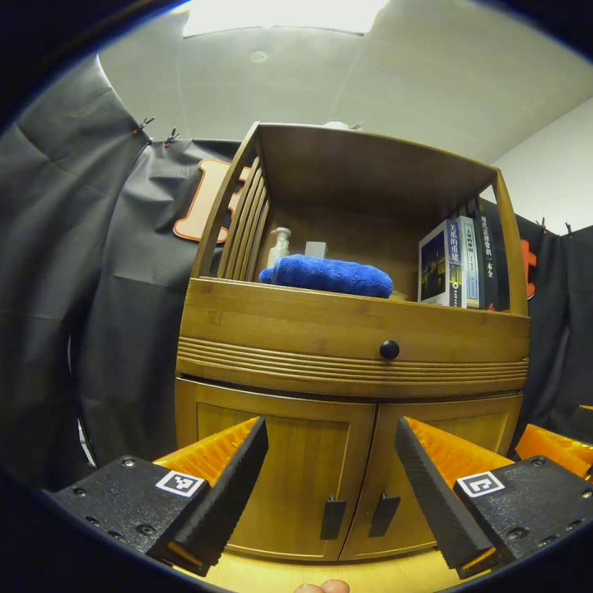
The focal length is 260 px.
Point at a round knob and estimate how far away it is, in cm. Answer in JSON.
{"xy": [387, 348], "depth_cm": 30.9}
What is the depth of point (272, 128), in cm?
46.5
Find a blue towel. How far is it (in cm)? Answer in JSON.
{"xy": [303, 273], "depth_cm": 35.8}
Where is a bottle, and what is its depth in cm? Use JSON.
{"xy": [281, 249], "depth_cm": 58.5}
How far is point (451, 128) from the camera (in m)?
1.379
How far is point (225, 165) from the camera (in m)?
0.746
